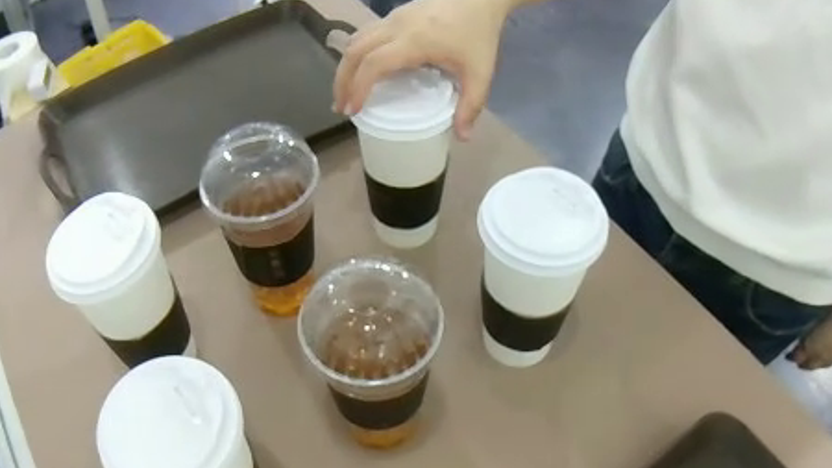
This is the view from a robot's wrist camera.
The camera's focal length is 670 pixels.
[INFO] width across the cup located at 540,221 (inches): 3.0
